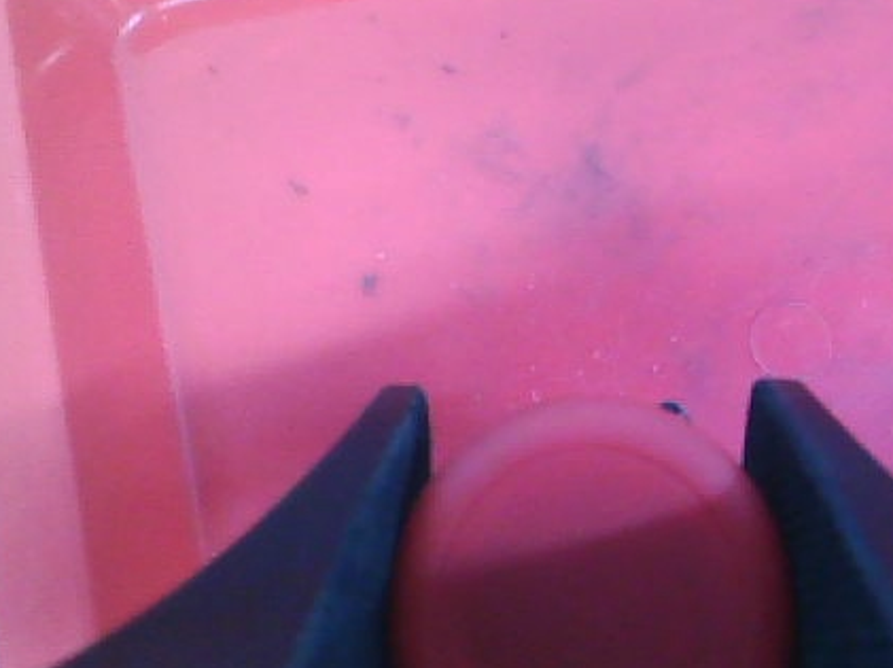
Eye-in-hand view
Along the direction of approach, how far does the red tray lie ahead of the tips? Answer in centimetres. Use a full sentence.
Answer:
In the pointing direction, the distance still to close between the jaws and the red tray is 13 cm.
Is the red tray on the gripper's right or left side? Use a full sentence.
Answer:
With the gripper as reference, the red tray sits to the right.
